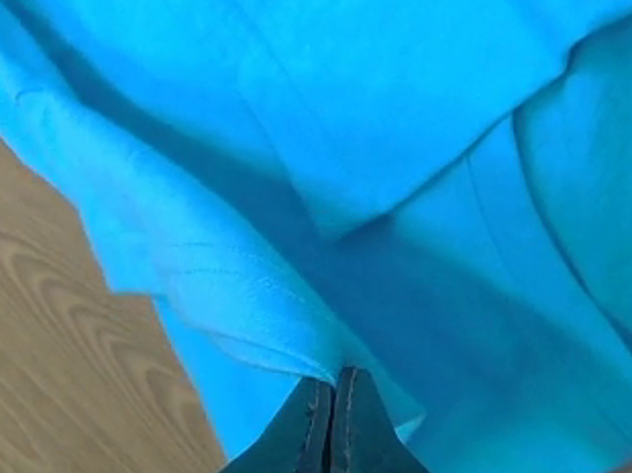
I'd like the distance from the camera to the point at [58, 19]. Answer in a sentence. From the viewpoint of this photo, the point at [58, 19] is 33 centimeters away.
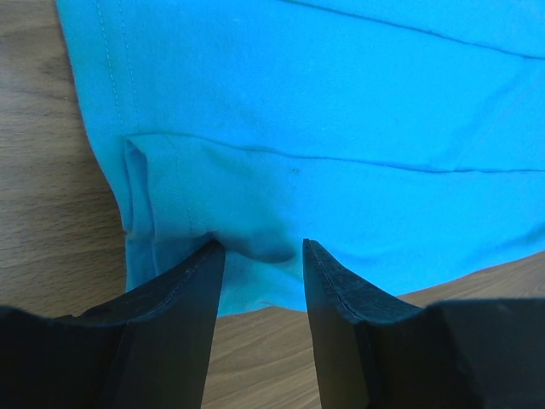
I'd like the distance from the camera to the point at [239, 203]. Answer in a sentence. From the viewpoint of this photo, the point at [239, 203] is 15 centimeters away.
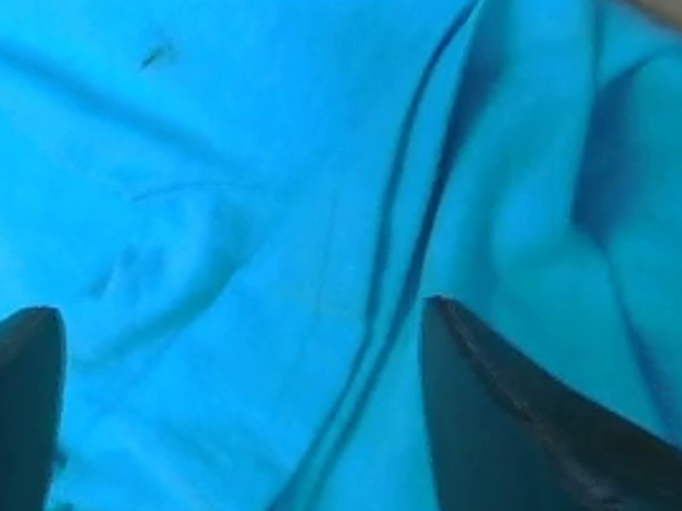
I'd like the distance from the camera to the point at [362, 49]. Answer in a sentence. From the viewpoint of this photo, the point at [362, 49] is 22 centimeters away.
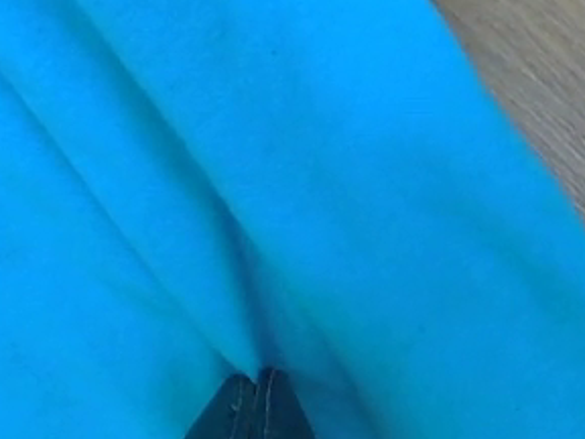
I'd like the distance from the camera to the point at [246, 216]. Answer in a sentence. From the viewpoint of this photo, the point at [246, 216] is 14 centimeters away.
